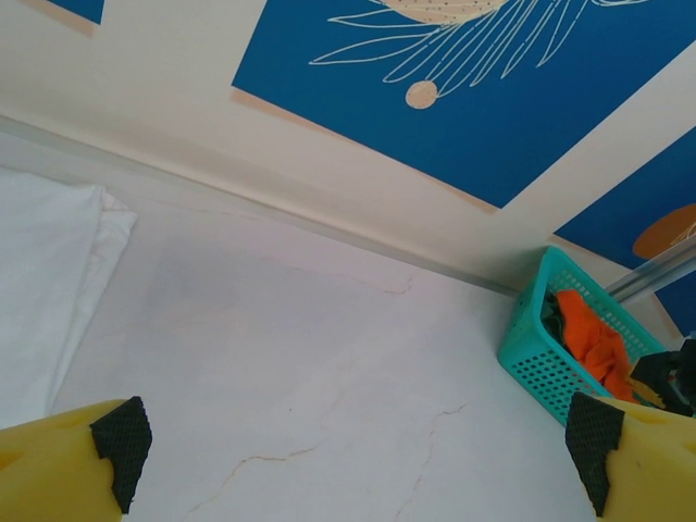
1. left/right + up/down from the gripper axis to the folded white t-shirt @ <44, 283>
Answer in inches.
Left 9.4in and down 3.4in.
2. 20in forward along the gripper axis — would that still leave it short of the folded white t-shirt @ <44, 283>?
No.
